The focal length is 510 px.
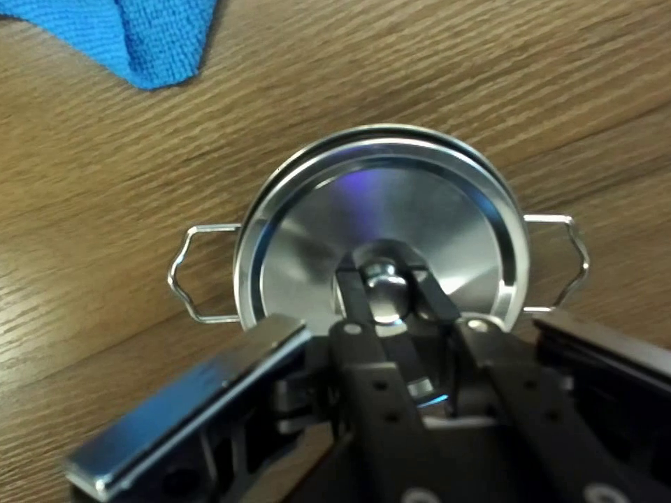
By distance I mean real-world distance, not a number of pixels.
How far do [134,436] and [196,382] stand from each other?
0.018 meters

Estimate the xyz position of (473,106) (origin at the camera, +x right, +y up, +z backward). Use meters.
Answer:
(0.049, 0.052, -0.186)

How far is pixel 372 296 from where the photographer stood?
6.46 inches

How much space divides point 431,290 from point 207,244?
88mm

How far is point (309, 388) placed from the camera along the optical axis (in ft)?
0.395

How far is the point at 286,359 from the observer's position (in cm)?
11.2

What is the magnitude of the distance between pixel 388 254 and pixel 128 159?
0.100 meters

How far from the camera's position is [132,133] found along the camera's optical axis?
18.1 centimetres

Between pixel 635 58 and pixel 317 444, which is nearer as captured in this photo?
pixel 635 58

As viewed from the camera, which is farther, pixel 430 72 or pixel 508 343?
pixel 430 72

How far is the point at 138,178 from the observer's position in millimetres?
185

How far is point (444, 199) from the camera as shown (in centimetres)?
17.5

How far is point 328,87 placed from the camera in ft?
0.596

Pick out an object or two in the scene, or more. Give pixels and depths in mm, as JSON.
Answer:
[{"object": "silver lid", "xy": [386, 214], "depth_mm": 175}]

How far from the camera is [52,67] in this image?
0.173 m

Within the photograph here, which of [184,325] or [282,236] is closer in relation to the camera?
[282,236]

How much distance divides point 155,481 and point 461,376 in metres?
0.067

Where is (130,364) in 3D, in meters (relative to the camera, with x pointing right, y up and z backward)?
(-0.084, -0.046, -0.205)
